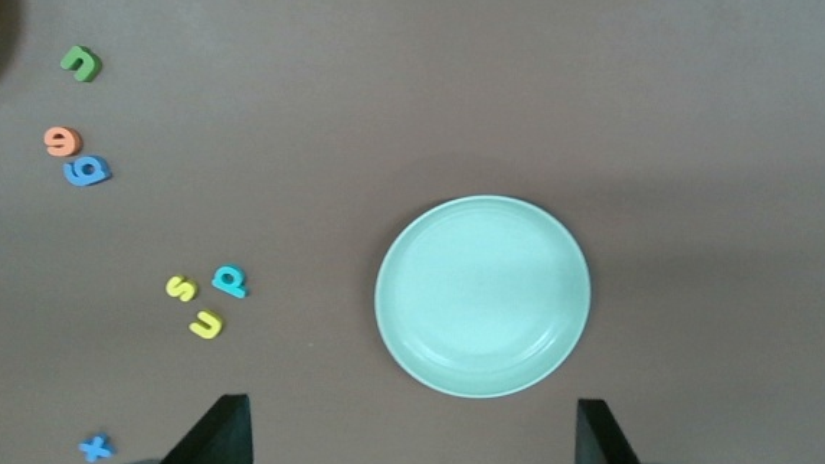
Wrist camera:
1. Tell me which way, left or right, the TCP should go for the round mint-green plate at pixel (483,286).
Looks like right.
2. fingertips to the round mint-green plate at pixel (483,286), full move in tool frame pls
Move 4.0 centimeters right, 5.7 centimeters down and 36.4 centimeters forward.
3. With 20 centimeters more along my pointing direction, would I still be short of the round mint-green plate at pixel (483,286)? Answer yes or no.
yes
